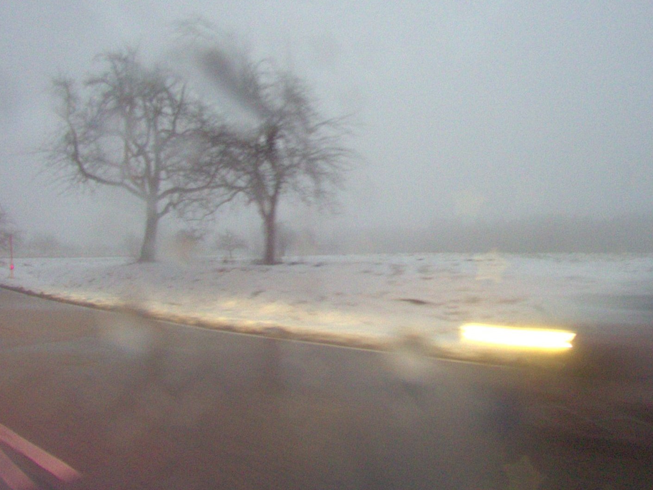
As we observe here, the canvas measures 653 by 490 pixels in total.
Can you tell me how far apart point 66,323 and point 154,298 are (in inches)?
217

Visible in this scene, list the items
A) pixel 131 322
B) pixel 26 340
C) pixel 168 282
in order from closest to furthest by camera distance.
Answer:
pixel 26 340, pixel 131 322, pixel 168 282

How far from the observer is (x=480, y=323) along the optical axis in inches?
351

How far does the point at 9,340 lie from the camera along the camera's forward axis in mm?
8338

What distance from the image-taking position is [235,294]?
13.9m

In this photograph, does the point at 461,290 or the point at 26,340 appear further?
the point at 461,290

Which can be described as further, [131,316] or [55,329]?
[131,316]

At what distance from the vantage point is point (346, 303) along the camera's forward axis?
436 inches

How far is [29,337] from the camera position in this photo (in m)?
8.53

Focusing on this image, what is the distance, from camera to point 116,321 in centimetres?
1044

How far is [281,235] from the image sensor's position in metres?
18.7

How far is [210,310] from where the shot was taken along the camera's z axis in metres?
13.4

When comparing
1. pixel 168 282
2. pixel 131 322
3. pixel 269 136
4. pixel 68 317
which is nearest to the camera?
pixel 269 136

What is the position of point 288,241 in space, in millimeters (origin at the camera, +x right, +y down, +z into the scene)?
(-1341, -112, 16813)

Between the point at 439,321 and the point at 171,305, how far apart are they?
8323 millimetres

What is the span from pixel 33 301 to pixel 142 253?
638 centimetres

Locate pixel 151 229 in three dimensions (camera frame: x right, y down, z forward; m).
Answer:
(-8.15, -0.71, 21.81)

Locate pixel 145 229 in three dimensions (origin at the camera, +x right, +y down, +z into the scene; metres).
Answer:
(-8.41, -0.70, 21.71)

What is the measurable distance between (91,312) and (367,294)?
24.2 feet

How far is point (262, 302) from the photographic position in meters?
12.7

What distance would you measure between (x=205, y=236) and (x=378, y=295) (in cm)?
825

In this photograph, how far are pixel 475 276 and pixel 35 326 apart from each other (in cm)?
958

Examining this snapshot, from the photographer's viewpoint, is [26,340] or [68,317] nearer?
[26,340]
